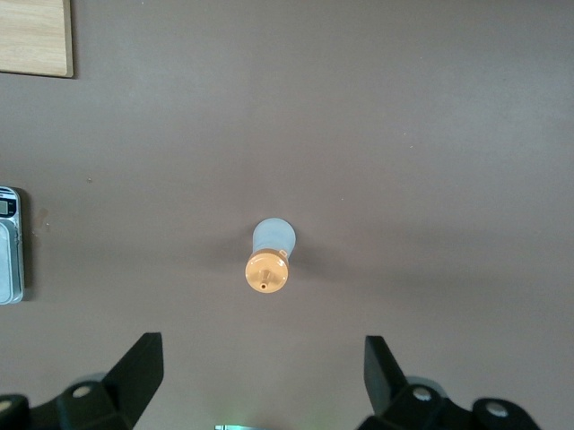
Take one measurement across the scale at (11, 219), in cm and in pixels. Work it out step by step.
Physical size ≈ 19.3 cm
Edges: (11, 189), (11, 303)
Size in pixels = 303 − 189 = 114 px
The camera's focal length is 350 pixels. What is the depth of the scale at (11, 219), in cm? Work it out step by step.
Distance from the camera = focal length × physical size ÷ size in pixels = 350 × 19.3 ÷ 114 = 59.3 cm
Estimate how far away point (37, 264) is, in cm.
60.0
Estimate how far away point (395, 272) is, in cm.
59.1
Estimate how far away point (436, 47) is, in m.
0.51
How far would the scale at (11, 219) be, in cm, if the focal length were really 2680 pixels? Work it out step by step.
Distance from the camera = focal length × physical size ÷ size in pixels = 2680 × 19.3 ÷ 114 = 453.7 cm
